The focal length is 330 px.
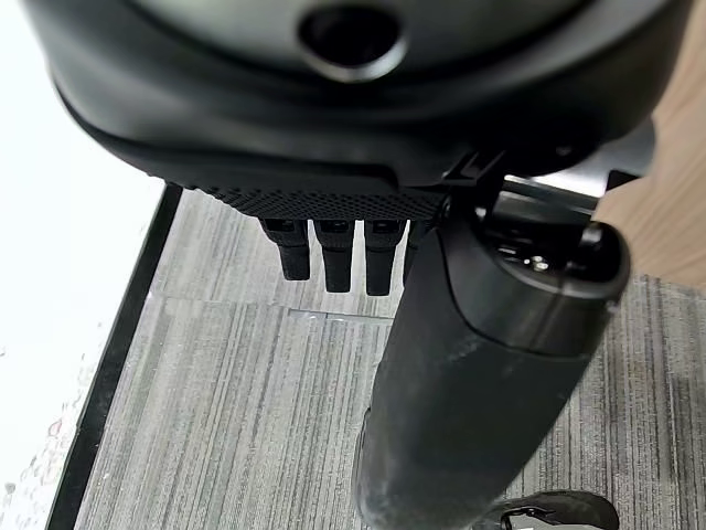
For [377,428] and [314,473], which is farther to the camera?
[314,473]

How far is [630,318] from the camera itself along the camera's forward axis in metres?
0.511

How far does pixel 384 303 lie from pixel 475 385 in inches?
21.38

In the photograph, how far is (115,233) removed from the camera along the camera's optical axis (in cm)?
66.5

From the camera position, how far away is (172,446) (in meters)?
0.599

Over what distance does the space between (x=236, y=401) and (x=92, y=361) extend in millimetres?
298

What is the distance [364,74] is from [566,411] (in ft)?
1.895

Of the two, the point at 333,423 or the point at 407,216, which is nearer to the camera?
the point at 407,216

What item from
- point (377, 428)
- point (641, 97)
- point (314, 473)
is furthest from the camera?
point (314, 473)

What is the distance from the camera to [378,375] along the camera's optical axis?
81 millimetres

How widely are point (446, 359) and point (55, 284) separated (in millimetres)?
753

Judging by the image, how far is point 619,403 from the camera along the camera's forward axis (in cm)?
48.1

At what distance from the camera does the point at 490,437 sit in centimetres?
6.7

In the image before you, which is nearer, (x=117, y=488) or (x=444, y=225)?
(x=444, y=225)

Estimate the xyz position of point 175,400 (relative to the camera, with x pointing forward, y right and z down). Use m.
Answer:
(0.625, -0.358, 0.226)

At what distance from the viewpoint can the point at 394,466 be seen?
0.255ft

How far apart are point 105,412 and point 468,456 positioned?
81.4 cm

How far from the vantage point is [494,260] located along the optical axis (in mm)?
54

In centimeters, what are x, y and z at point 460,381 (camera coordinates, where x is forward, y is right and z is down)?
(6.1, 1.7, 1.9)

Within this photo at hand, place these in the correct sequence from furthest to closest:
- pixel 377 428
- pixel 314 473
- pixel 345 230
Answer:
1. pixel 314 473
2. pixel 345 230
3. pixel 377 428

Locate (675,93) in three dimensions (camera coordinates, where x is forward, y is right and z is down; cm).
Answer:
(26.0, 24.4, -14.7)

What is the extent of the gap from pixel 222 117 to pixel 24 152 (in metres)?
0.728

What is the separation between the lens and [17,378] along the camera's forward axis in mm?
527
